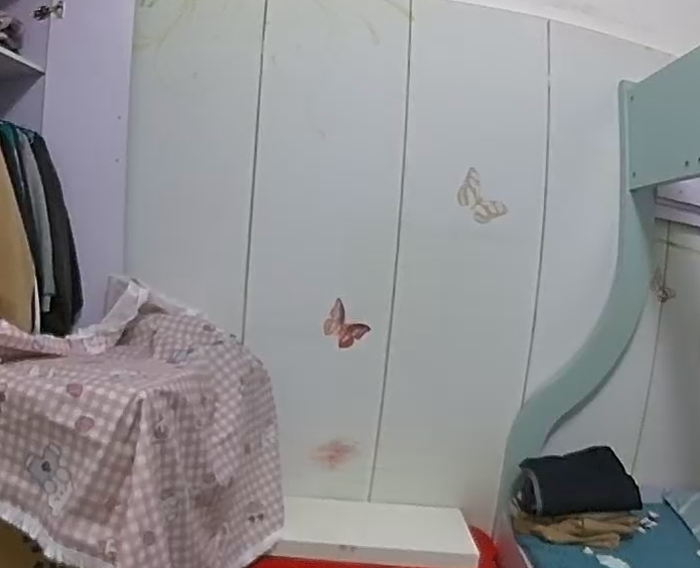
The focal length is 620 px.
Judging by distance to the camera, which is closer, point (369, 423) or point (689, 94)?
point (689, 94)

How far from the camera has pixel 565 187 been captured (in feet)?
5.588

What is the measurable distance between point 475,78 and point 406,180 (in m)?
0.376

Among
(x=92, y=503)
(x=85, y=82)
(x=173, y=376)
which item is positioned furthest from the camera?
(x=85, y=82)

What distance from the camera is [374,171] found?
5.603 ft

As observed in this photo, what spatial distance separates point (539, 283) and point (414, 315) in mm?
371

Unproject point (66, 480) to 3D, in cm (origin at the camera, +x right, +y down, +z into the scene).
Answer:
(-47.1, 31.7, 92.4)

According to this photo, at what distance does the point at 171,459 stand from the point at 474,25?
144.0 centimetres

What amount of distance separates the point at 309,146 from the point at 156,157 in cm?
42.8

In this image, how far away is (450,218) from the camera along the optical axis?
1.711 meters

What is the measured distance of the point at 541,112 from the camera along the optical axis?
1.701 metres

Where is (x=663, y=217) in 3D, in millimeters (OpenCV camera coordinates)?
(918, -244, 1670)

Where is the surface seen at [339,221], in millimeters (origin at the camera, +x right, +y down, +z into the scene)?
(-25, -173, 1711)

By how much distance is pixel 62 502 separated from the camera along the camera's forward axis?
0.909m

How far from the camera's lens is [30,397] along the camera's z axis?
37.74 inches

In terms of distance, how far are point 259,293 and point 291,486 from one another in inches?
22.21

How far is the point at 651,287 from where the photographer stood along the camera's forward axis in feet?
5.574

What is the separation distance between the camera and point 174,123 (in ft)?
5.562

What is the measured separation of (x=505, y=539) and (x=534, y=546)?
195mm

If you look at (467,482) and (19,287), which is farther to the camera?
(467,482)

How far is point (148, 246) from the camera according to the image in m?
1.703

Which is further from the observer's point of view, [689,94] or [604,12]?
[604,12]

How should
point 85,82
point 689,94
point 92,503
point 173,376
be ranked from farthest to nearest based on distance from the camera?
1. point 85,82
2. point 689,94
3. point 173,376
4. point 92,503
